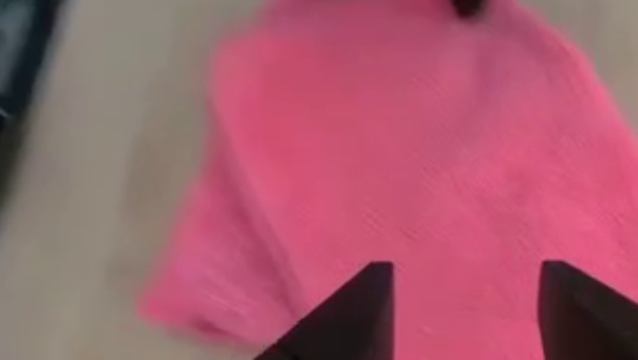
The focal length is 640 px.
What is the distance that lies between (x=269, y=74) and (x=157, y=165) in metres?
0.065

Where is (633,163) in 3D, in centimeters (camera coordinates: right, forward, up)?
(12.9, 24.7, 0.7)

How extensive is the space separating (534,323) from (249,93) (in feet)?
0.514

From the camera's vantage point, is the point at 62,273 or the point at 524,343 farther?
the point at 62,273

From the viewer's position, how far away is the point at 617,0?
28.2 cm

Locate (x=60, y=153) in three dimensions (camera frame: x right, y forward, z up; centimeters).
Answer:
(-11.7, 31.5, 1.2)

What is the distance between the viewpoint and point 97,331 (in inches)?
10.88

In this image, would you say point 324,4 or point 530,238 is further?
point 324,4

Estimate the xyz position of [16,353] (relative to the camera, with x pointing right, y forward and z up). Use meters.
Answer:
(-0.121, 0.281, -0.070)

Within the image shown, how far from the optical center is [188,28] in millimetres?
328

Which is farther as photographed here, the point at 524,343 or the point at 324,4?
the point at 324,4

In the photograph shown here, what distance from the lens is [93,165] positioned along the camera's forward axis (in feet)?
1.013

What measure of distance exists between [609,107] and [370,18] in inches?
4.55

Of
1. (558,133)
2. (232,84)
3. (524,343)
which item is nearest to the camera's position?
(524,343)

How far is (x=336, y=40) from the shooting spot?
0.970ft

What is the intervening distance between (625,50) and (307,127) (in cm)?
14.7

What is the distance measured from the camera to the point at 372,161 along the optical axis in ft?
0.884

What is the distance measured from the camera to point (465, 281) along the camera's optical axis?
0.245 m

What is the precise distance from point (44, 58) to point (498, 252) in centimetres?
24.2

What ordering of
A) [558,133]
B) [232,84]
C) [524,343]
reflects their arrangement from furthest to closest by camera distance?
[232,84] > [558,133] > [524,343]

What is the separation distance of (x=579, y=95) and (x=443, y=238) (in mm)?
88

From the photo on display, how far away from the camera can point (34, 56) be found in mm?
341

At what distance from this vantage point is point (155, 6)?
0.339m
